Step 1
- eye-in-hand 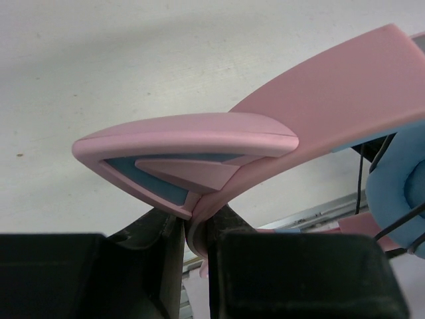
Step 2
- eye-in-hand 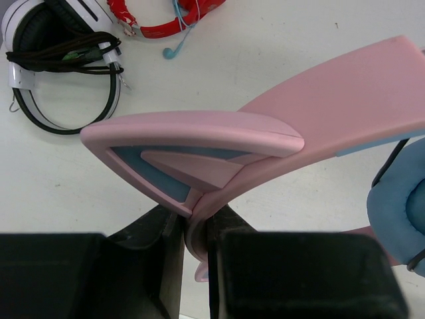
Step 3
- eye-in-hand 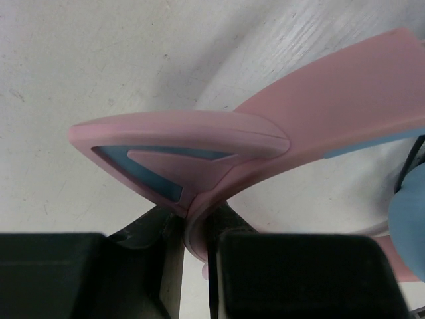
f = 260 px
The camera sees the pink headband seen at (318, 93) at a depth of 62 mm.
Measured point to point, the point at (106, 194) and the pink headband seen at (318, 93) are 162 mm apart.
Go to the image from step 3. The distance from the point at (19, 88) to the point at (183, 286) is 205 mm.
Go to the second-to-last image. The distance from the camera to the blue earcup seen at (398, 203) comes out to 147 mm.
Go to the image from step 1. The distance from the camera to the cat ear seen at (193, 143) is 70 mm.
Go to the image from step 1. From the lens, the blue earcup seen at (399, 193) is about 144 mm away.
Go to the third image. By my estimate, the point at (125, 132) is 66 mm from the camera.
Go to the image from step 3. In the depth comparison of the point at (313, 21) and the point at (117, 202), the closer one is the point at (313, 21).
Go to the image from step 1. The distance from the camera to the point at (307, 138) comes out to 65 mm.
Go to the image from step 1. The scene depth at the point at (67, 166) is 353 mm.
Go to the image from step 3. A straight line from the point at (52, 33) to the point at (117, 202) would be 112 mm long.
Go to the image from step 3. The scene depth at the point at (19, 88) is 143 mm.
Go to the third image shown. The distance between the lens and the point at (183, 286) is 245 mm.
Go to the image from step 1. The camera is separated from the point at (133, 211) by 382 mm.
